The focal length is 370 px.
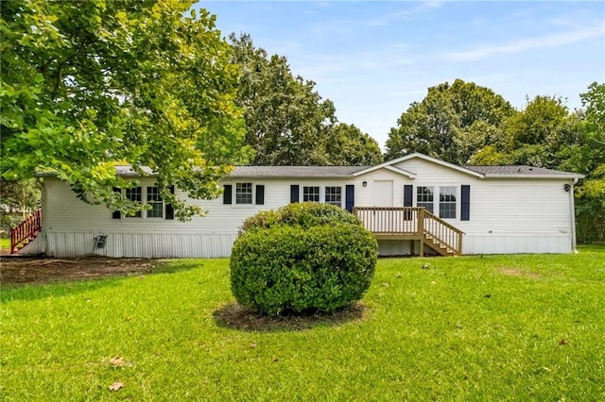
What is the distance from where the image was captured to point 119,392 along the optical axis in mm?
3469

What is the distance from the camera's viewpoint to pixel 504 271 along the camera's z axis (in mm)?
8953

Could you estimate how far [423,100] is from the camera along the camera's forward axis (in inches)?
1463

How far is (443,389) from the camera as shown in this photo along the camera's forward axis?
11.4 ft

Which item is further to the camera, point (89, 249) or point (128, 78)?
point (89, 249)

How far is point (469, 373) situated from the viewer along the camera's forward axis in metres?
3.76

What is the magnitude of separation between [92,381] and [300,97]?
26935mm

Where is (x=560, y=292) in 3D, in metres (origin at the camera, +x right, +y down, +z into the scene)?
(4.71, 1.67, 6.70)

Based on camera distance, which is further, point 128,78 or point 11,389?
point 128,78

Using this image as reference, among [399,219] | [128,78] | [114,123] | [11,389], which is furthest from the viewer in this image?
[399,219]

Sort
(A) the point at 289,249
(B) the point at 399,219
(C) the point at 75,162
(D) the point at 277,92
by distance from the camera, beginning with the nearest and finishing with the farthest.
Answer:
(A) the point at 289,249 < (C) the point at 75,162 < (B) the point at 399,219 < (D) the point at 277,92

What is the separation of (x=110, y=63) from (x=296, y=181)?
746 cm

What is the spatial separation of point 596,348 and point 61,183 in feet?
55.1

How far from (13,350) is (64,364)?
0.88m

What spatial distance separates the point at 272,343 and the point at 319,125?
27550 millimetres

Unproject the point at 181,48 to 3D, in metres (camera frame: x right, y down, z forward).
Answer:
(-3.13, -3.94, 9.45)

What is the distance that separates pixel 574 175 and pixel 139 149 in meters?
14.6

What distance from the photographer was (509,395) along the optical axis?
3.32 metres

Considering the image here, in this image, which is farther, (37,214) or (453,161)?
(453,161)

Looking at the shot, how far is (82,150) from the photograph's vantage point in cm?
608

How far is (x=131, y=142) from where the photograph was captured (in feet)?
31.5

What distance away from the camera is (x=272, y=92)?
2889cm

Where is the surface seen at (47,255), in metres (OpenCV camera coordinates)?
(-9.99, 2.13, 14.37)
